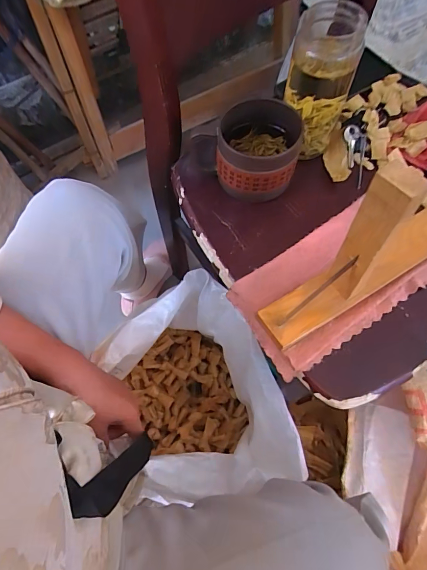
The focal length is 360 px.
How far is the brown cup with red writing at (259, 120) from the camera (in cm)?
43.9
